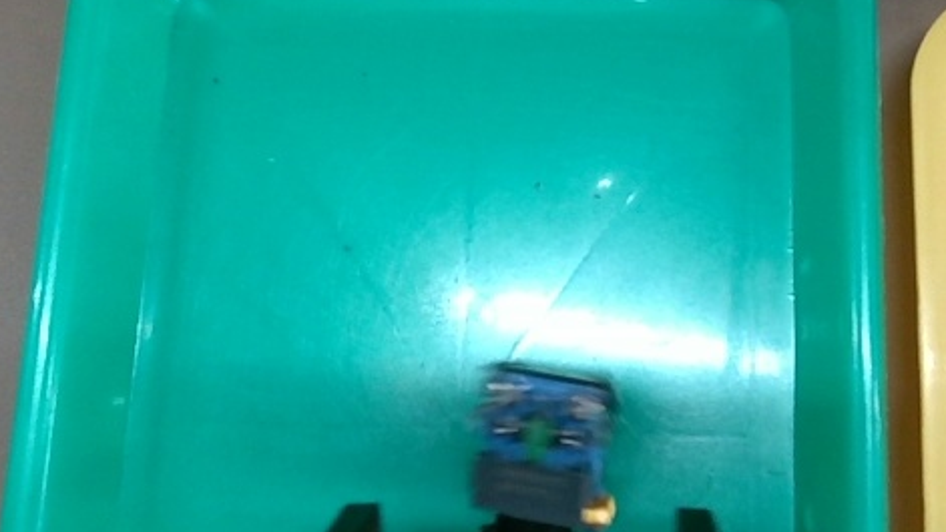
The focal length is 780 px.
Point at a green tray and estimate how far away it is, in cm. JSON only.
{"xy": [384, 145], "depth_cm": 26.0}
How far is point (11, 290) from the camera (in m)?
0.255
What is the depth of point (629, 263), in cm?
25.3
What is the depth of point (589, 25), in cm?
26.6
